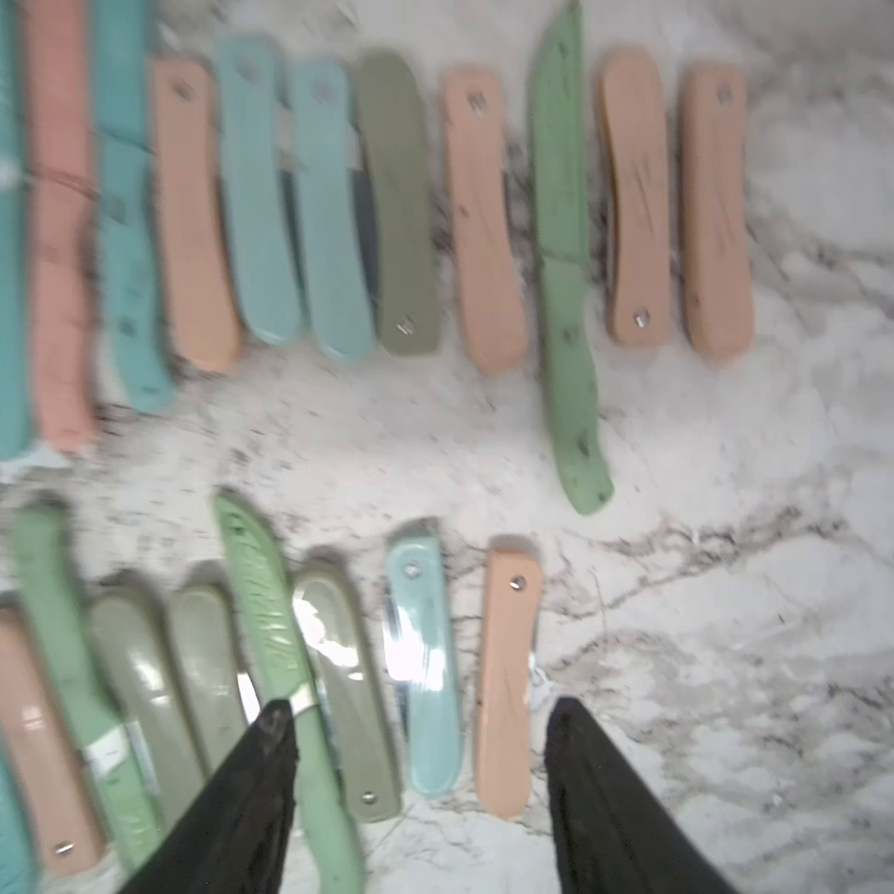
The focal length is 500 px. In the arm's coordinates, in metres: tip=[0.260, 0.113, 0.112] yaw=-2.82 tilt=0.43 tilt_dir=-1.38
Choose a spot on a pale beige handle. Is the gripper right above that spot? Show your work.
Pale beige handle: pixel (512, 569)
Spot straight below the gripper: (396, 576)
Error right in the image ≈ 0.046 m
Error up in the image ≈ 0.002 m
Image right, in the arm's axes = (cos(yaw), sin(yaw)) = (cos(-2.82), sin(-2.82)) = (-0.949, -0.316)
Image up, in the arm's axes = (-sin(yaw), cos(yaw)) = (0.316, -0.949)
Move = error right × image right + error up × image up = 0.046 × (-0.949, -0.316) + 0.002 × (0.316, -0.949) = (-0.043, -0.016) m
New position = tip + move = (0.260, 0.113) + (-0.043, -0.016) = (0.217, 0.097) m
Length of the move = √((-0.043)² + (-0.016)²) = 0.046 m
Lined up (within 0.02 m)? 0.046 ≥ 0.02, so no
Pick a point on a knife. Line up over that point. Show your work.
Knife: pixel (556, 82)
Spot straight below the gripper: (396, 576)
Error right in the image ≈ 0.058 m
Error up in the image ≈ 0.170 m
Image right, in the arm's axes = (cos(yaw), sin(yaw)) = (cos(-2.82), sin(-2.82)) = (-0.949, -0.316)
Image up, in the arm's axes = (-sin(yaw), cos(yaw)) = (0.316, -0.949)
Move = error right × image right + error up × image up = 0.058 × (-0.949, -0.316) + 0.170 × (0.316, -0.949) = (-0.001, -0.180) m
New position = tip + move = (0.260, 0.113) + (-0.001, -0.180) = (0.259, -0.067) m
Length of the move = √((-0.001)² + (-0.180)²) = 0.180 m
Already lined up (within 0.02 m)? 0.180 ≥ 0.02, so no
